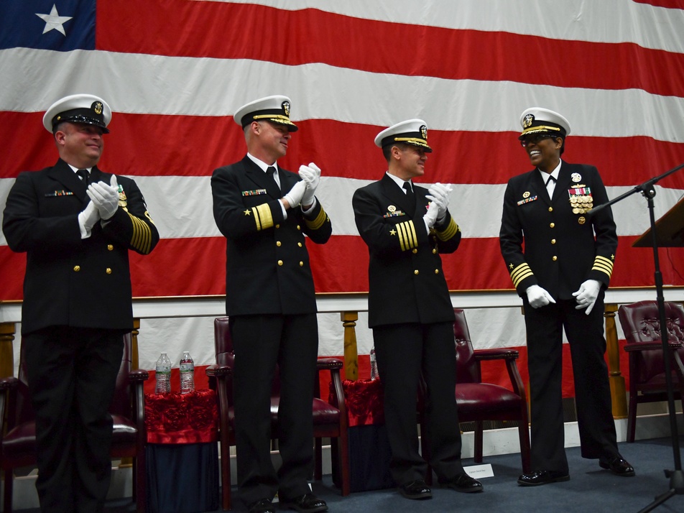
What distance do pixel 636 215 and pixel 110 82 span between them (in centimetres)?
402

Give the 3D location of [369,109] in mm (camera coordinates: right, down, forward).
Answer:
(198, -1053, 4805)

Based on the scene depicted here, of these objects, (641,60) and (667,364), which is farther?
(641,60)

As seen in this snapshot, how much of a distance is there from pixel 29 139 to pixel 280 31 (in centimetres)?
180

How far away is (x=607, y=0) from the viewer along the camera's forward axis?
18.4 feet

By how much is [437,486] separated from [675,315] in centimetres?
225

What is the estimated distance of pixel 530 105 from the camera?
5.22m

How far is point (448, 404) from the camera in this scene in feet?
9.63

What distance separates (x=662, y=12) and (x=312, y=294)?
15.3 ft

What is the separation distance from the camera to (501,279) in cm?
489

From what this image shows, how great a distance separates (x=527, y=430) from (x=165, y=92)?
10.00 feet

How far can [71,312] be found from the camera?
2279 mm

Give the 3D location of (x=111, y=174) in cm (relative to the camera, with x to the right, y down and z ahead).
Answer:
(-88, -31, 256)

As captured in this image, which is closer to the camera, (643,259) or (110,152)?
(110,152)

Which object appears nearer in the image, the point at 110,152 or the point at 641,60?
the point at 110,152

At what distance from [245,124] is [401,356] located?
1.21 metres

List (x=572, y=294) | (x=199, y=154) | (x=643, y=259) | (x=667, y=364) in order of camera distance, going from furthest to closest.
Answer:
1. (x=643, y=259)
2. (x=199, y=154)
3. (x=572, y=294)
4. (x=667, y=364)

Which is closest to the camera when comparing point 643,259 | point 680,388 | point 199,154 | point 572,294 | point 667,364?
point 667,364

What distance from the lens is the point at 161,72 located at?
442cm

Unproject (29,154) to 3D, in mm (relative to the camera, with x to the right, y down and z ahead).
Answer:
(-1913, -626, 4098)

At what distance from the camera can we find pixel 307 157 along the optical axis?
4.57m

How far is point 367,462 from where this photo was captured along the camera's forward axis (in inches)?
120

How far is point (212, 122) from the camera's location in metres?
4.45
